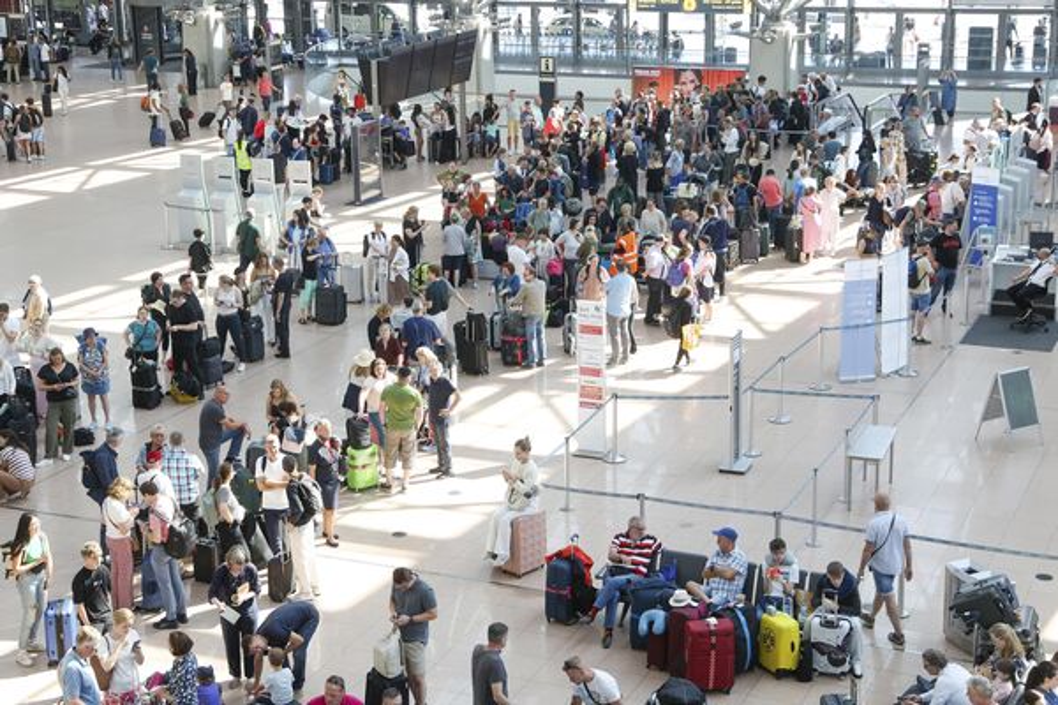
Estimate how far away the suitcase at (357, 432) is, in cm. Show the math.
Edge pixels: (357, 415), (357, 449)
Actual span ≈ 33.3 cm
Apparent span = 449 − 415 = 34 px
Focal length ≈ 1740 px
Distance = focal length × actual span / apparent span = 1740 × 33.3 / 34 = 1704.2 cm
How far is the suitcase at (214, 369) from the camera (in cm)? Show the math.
Edge pixels: (210, 356), (214, 387)
Actual span ≈ 36.2 cm
Apparent span = √((214 − 210)² + (387 − 356)²) = 31 px
Distance = focal length × actual span / apparent span = 1740 × 36.2 / 31 = 2031.9 cm
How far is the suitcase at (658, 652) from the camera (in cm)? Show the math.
Edge pixels: (657, 634), (656, 670)
Actual span ≈ 27.6 cm
Apparent span = √((657 − 656)² + (670 − 634)²) = 36 px
Distance = focal length × actual span / apparent span = 1740 × 27.6 / 36 = 1334.0 cm
